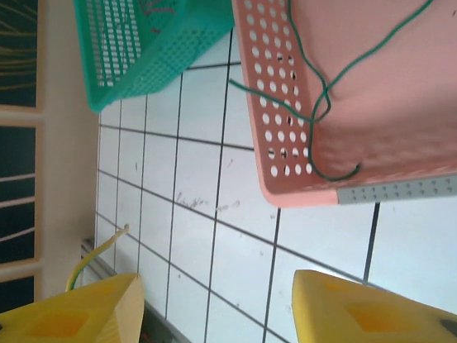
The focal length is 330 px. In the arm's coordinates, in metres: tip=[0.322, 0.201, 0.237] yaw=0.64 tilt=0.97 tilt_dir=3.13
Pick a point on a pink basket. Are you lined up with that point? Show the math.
Pink basket: pixel (375, 65)
Spot straight below the gripper: (446, 221)
Offset right in the picture ~ -0.041 m
Offset up in the picture ~ 0.126 m
Picture right, in the arm's axes = (cos(yaw), sin(yaw)) = (cos(0.64), sin(0.64)) = (0.802, 0.597)
Picture up, in the arm's axes = (-sin(yaw), cos(yaw)) = (-0.597, 0.802)
Move = offset right * picture right + offset up * picture up = -0.041 * (0.802, 0.597) + 0.126 * (-0.597, 0.802) = (-0.108, 0.077) m
Target = tip + move = (0.322, 0.201) + (-0.108, 0.077) = (0.214, 0.278) m
Length of the move = sqrt((-0.108)**2 + 0.077**2) = 0.133 m
Lined up (within 0.02 m)? 0.133 >= 0.02, so no
